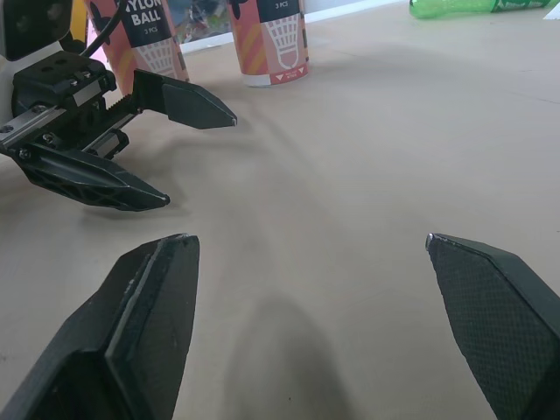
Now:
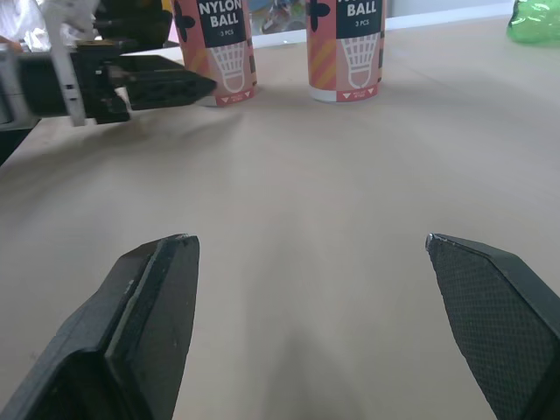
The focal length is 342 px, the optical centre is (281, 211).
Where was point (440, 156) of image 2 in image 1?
[376, 110]
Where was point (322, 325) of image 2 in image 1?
[302, 260]
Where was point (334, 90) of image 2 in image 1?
[267, 73]
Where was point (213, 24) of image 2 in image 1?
[136, 23]
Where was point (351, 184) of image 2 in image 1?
[301, 145]
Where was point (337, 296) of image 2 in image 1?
[310, 234]
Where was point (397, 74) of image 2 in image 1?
[322, 57]
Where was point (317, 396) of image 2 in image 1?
[311, 317]
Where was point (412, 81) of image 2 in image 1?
[337, 59]
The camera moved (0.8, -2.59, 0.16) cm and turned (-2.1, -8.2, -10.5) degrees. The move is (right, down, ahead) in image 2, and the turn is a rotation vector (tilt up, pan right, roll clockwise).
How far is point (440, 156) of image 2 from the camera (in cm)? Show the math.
Same point in image 1: (376, 110)
Lens distortion: small
Without the rotation = (376, 110) rotated by (2.1, 8.2, 10.5) degrees = (452, 115)
Disparity in y = 115 − 156 = -41 px
Pixels from centre = 115 − 211 = -96 px
Depth = (focal length × move down − pixels from centre × move ahead) ÷ disparity = (342 × (-2.59) − (-96) × 0.16) ÷ (-41) = (-885.78 − (-15.36)) ÷ (-41) = -870.42 ÷ (-41) = 21.2 cm
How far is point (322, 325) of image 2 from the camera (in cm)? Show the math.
Same point in image 1: (302, 260)
Lens distortion: small
Without the rotation = (302, 260) rotated by (2.1, 8.2, 10.5) degrees = (343, 256)
Disparity in y = 256 − 325 = -69 px
Pixels from centre = 256 − 211 = 45 px
Depth = (focal length × move down − pixels from centre × move ahead) ÷ disparity = (342 × (-2.59) − 45 × 0.16) ÷ (-69) = (-885.78 − 7.2) ÷ (-69) = -892.98 ÷ (-69) = 12.9 cm
